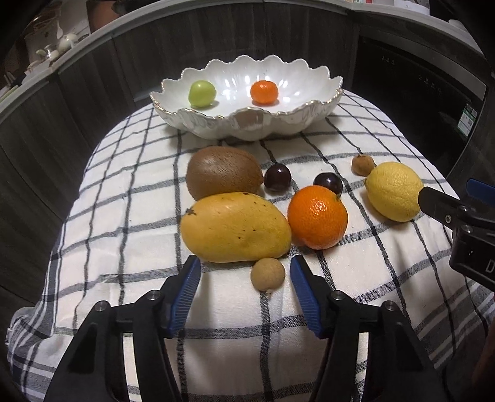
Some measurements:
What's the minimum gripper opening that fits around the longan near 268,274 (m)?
0.023 meters
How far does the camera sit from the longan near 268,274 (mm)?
116 millimeters
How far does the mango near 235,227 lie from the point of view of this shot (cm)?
11.8 centimeters
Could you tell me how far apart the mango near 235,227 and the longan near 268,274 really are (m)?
0.036 meters
